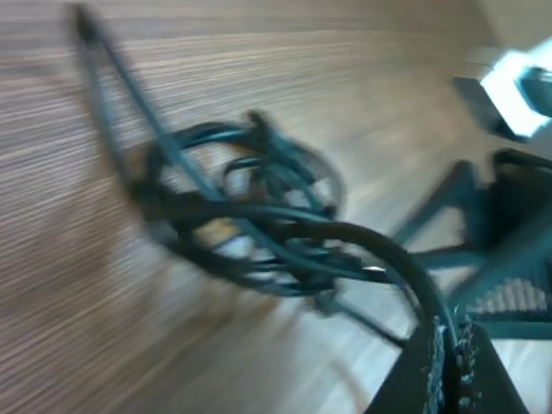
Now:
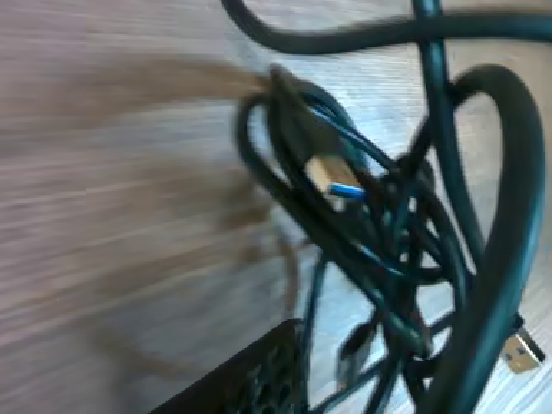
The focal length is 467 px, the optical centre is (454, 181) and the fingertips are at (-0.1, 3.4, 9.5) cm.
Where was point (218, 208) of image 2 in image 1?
[196, 296]
